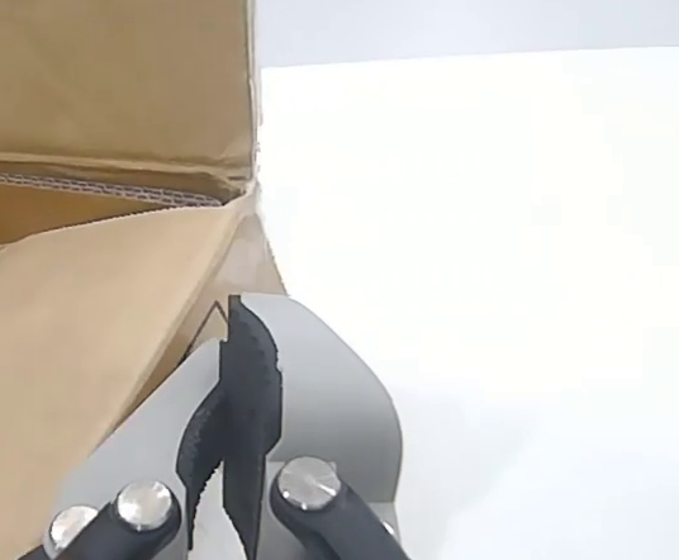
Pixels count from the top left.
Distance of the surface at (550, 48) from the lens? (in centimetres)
147.1 centimeters
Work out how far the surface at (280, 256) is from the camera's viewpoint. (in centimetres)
34.9 centimeters
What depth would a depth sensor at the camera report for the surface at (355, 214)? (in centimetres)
36.0 centimeters
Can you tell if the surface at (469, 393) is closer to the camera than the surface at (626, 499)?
nope
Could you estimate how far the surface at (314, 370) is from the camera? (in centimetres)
9.9 centimeters
